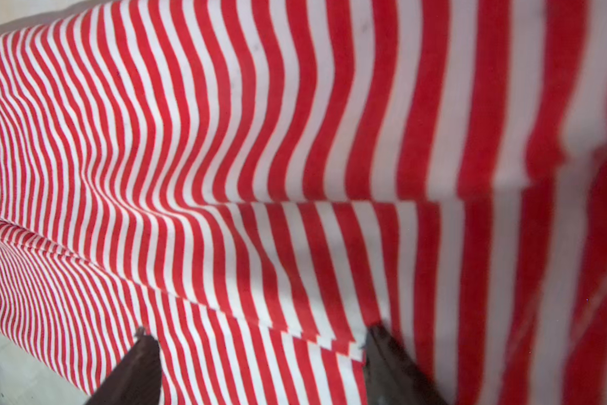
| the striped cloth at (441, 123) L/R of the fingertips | right |
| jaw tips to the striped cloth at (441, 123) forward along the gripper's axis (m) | 0.008 |
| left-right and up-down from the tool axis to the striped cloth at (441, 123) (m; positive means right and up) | 0.037, 0.060 |
